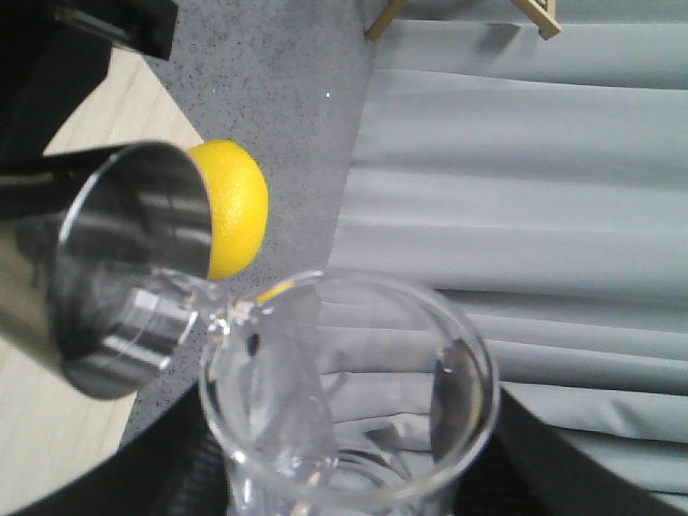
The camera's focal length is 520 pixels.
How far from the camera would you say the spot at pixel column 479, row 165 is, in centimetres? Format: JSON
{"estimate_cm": 74.4}
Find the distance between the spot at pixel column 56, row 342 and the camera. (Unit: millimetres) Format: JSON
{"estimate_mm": 99}
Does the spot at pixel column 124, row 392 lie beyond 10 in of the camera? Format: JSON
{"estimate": false}
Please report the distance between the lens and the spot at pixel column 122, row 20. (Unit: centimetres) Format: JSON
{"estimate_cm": 14.2}
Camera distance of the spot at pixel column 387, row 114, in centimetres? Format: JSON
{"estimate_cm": 79.9}
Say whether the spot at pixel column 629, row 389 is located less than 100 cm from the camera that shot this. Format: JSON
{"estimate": true}
